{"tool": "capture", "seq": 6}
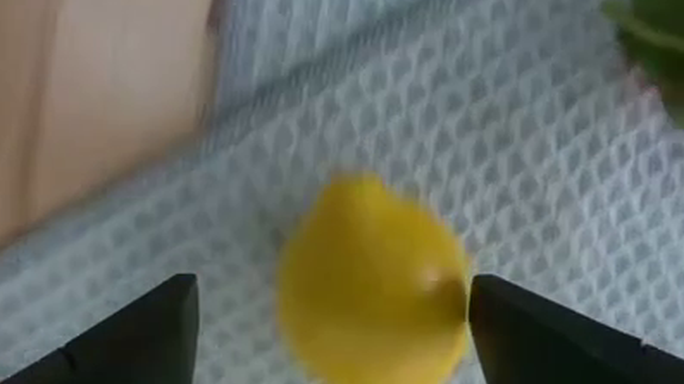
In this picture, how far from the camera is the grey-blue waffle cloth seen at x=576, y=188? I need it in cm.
Approximately 16.9 cm.
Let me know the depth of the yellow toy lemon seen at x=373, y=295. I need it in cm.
Approximately 12.0 cm.
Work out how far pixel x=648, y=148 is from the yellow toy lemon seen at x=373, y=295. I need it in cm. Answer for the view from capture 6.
Approximately 10.1 cm.
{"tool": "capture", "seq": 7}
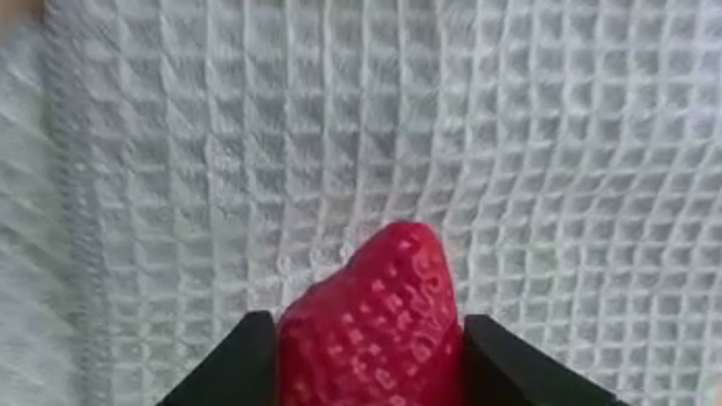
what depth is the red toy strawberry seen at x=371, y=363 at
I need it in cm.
Approximately 9.8 cm.
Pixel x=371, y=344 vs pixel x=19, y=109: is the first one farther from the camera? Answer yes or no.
No.
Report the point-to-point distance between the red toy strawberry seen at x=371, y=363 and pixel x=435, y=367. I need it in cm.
Approximately 1.0 cm.
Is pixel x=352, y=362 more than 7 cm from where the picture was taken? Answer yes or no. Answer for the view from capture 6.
Yes.
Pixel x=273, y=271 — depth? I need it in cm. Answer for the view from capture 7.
Approximately 15.2 cm.
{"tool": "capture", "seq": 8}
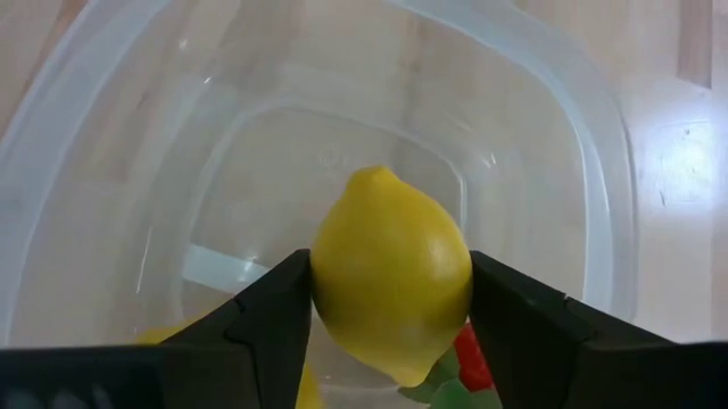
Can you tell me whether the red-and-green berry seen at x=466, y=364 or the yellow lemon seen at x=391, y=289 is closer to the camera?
The yellow lemon.
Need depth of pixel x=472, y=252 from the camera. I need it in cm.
Approximately 10.2 cm.
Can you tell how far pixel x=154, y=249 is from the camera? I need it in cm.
Approximately 13.5 cm.
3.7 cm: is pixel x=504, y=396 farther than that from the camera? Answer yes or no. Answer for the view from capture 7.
Yes.
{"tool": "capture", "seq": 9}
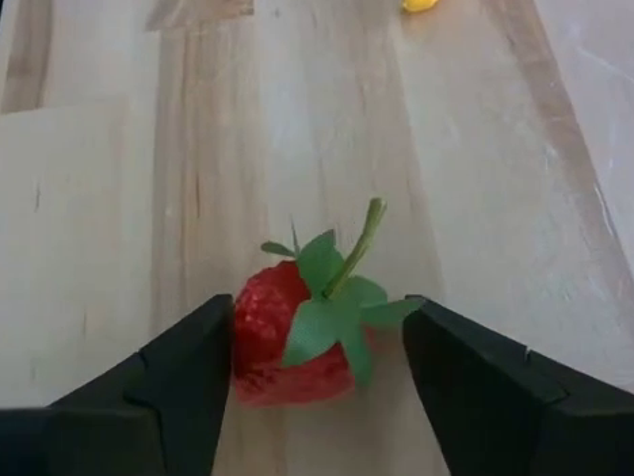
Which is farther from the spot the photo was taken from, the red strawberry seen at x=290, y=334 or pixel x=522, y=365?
The red strawberry seen at x=290, y=334.
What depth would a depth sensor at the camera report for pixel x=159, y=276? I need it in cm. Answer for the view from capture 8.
Approximately 13.3 cm.
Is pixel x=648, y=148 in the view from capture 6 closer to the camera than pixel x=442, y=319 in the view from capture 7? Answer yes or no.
No.
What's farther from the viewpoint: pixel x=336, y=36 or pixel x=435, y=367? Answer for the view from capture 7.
Pixel x=336, y=36.
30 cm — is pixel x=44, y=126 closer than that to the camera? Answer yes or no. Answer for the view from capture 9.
Yes.
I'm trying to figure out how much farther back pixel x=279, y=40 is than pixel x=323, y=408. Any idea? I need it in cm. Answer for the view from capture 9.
Approximately 3.9 cm.
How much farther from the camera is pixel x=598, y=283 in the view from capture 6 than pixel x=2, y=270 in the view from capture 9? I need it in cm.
4.7 cm.
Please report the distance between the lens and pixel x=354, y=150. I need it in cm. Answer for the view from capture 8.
Approximately 15.6 cm.
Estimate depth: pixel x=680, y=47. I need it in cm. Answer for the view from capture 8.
Approximately 20.9 cm.
